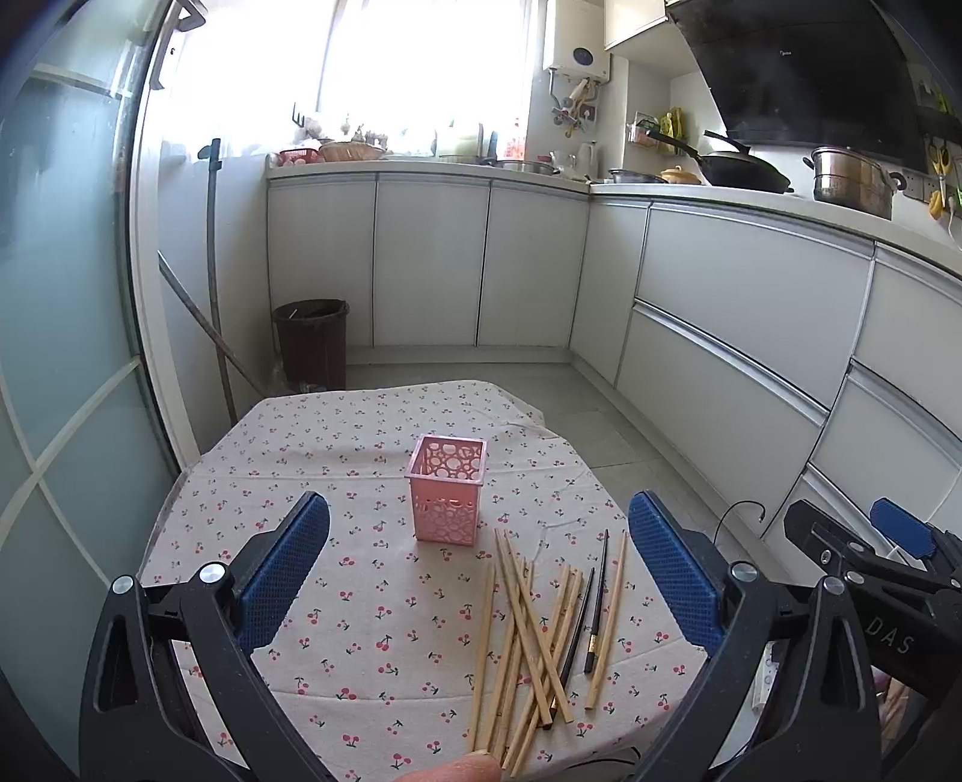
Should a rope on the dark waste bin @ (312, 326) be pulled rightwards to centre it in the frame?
yes

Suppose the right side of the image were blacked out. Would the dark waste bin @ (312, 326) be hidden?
no

